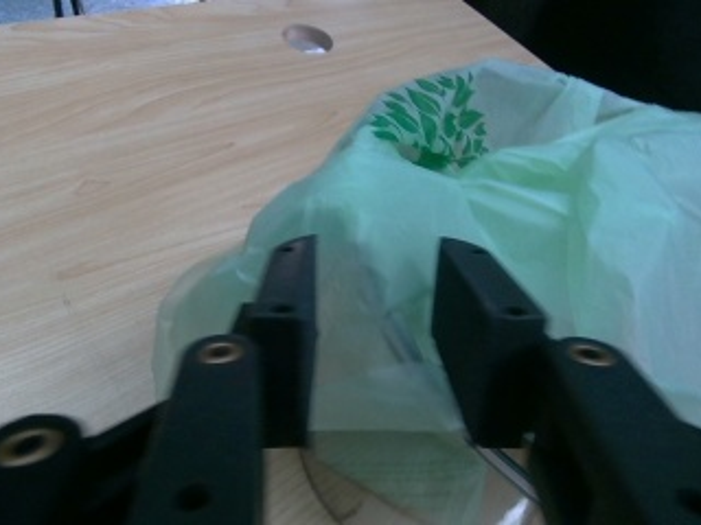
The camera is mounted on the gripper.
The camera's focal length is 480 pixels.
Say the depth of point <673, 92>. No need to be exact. Somewhere near 116 cm.
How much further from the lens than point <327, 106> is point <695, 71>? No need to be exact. 71 cm farther.
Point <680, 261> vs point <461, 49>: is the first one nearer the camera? yep
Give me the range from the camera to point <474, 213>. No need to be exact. 14 cm or so.
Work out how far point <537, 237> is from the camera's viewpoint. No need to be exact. It's 14 cm away.
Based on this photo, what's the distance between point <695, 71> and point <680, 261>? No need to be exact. Best guess: 129 cm.
